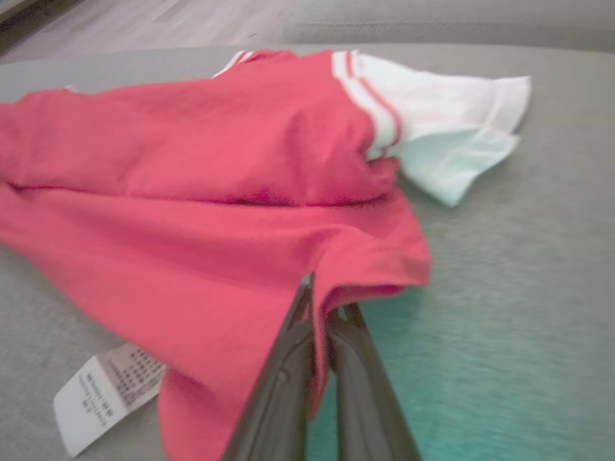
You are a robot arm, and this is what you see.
Prompt: Range to point (278, 89), in cm? Digits only.
Response: 17.2

Prompt: What's the camera-distance offset of point (45, 401) beyond point (603, 402), in cm? Digits only.
Response: 3.6

Prompt: From the camera's point of view, which is nearer: point (572, 365) or point (16, 152)?
Response: point (572, 365)

Prompt: Which is closer to the camera if you compare point (446, 50) and point (327, 151)?
Response: point (327, 151)

Prompt: Kindly provide the distance between point (446, 50) and point (572, 365). (in cm) Digits only.
Response: 24.8

